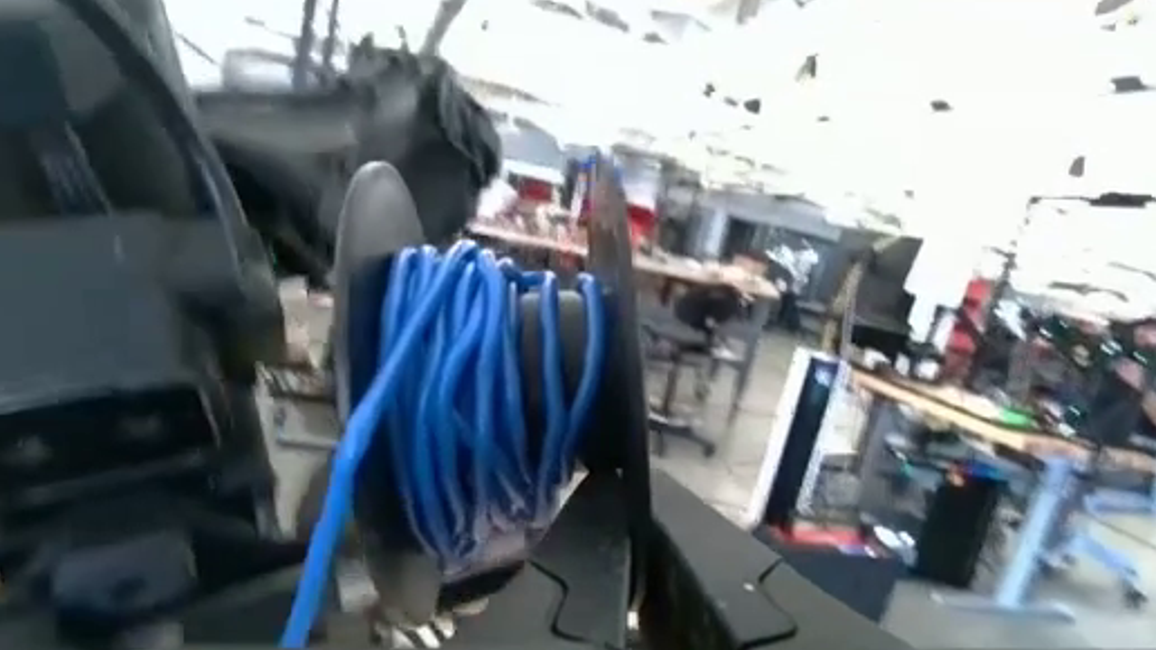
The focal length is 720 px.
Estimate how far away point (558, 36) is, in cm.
490.4
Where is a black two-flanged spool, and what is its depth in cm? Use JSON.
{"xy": [377, 227], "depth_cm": 11.7}
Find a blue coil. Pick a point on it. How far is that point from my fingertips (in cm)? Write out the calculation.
Where the fingertips would meet: pixel (628, 501), depth ≈ 10.9 cm
Blue coil: pixel (478, 480), depth ≈ 11.2 cm
Ahead = object depth - fingertip depth = 11.2 - 10.9 = 0.3 cm
Right of the fingertips ≈ -2.3 cm
Down from the fingertips ≈ -0.3 cm
Straight-line distance = √(ahead² + right² + down²) = √(0.3² + (-2.3)² + (-0.3)²) = 2.3 cm
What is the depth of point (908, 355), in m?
3.55
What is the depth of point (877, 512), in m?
3.29
